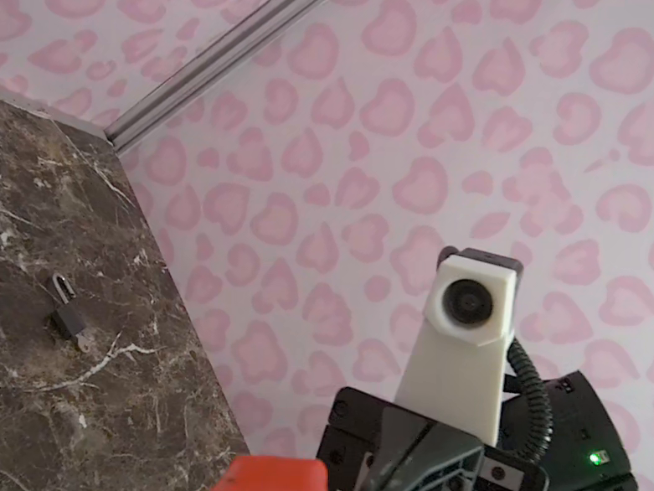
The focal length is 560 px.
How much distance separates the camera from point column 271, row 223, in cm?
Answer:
82.5 centimeters
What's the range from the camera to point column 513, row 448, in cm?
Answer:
30.5 centimeters
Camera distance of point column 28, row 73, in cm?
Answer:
64.6 centimeters
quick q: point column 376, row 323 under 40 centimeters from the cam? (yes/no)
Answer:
no
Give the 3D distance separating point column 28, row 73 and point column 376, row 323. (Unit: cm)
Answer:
53.2 centimeters
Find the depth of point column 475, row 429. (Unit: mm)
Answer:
271 millimeters
